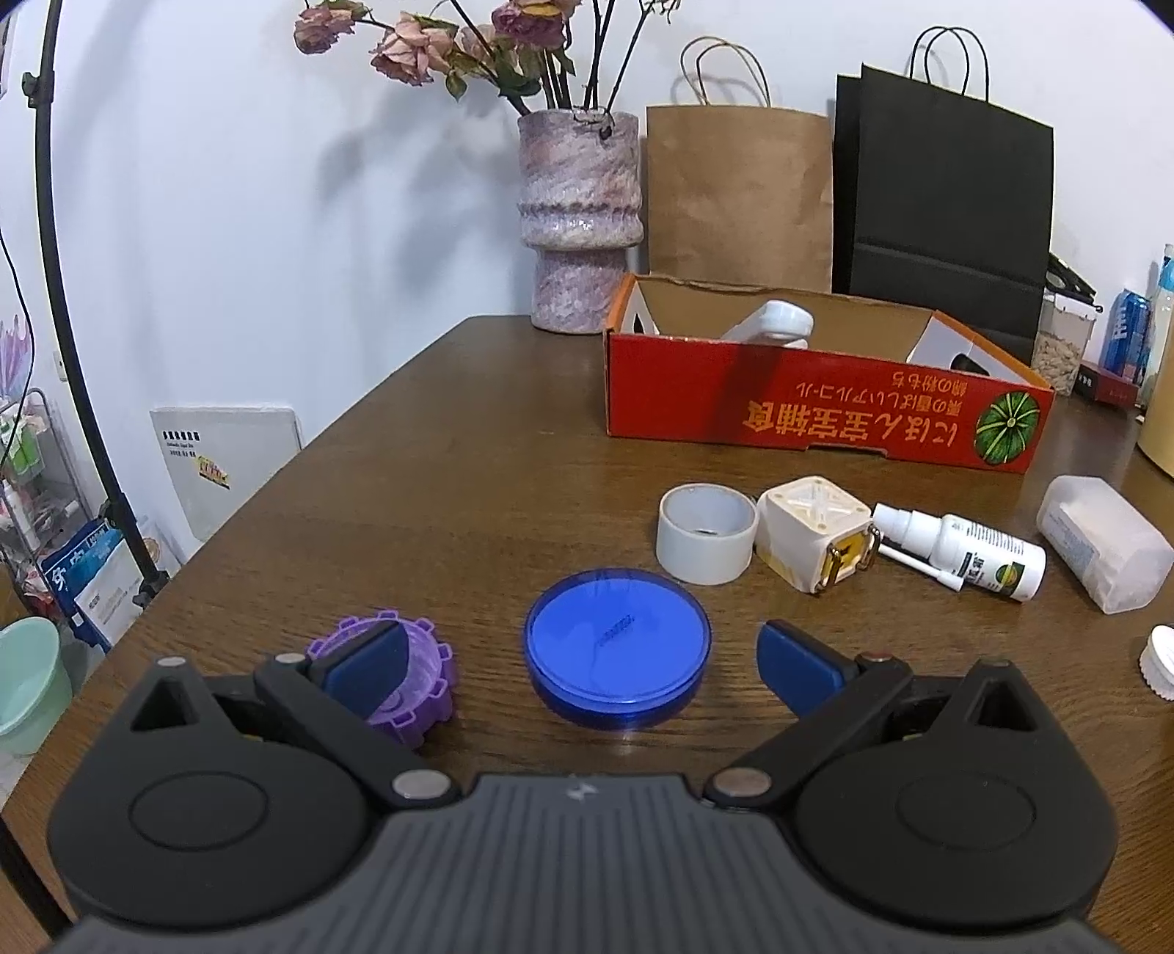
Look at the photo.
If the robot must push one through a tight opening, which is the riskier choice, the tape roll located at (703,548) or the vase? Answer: the vase
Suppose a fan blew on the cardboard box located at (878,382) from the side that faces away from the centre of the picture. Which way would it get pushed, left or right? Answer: left
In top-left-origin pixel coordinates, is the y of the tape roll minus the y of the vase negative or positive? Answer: positive
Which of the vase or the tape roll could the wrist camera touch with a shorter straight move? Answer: the tape roll
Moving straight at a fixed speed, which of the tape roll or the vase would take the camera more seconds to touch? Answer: the vase
